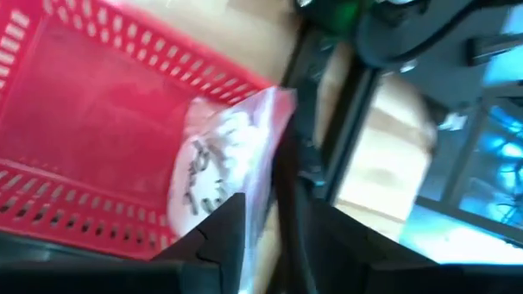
Robot, how far forward along the gripper's pointing direction is the white crinkly sachet at 217,164 from your fingertips? Give it in mm. Tell me briefly.

The white crinkly sachet at 217,164: 29 mm.

Robot, how far forward along the gripper's pointing direction is the red bin at 84,112 from your fingertips? Give it in mm. Tell me briefly.

The red bin at 84,112: 72 mm.

What two moves in the plane normal to the approach direction would put the TCP in line with the red bin at 84,112? Give it in mm. Tell me briefly.

About 110 mm to the left and 21 mm up.

Could you tell me how far to the left or right the white crinkly sachet at 217,164 is from the fingers? Give it in mm. Tell me briefly.

About 25 mm to the left.

